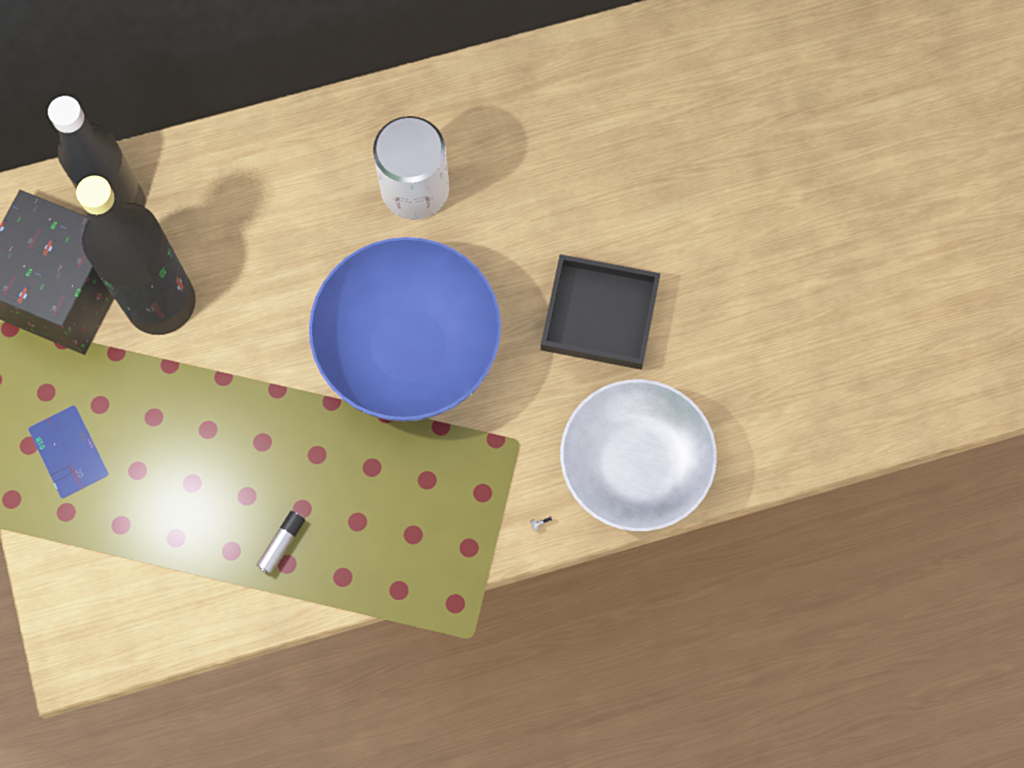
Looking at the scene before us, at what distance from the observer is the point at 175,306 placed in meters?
1.803

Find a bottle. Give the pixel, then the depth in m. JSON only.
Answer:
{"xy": [135, 260], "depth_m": 1.666}

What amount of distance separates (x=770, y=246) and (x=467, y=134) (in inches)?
13.80

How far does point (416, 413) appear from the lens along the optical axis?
5.886 feet

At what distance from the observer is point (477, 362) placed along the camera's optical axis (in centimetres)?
181.7

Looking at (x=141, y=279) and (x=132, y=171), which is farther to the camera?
(x=132, y=171)

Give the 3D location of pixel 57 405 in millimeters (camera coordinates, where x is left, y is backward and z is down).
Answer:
(474, -1831, 22)

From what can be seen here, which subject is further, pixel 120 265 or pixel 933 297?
pixel 933 297

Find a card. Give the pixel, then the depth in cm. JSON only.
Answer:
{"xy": [68, 451], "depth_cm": 181.6}

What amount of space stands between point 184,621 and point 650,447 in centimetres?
50.6

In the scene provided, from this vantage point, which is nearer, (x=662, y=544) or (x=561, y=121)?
(x=561, y=121)

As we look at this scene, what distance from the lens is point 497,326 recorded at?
1.788 metres

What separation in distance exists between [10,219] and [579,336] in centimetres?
59.6

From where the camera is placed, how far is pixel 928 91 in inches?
75.87

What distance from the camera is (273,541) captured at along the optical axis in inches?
69.77

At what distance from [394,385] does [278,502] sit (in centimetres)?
17.0

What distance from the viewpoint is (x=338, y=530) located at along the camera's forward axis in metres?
1.792

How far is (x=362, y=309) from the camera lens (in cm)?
184.8

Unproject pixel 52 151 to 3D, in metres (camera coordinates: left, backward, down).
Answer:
(0.562, -2.145, -0.284)
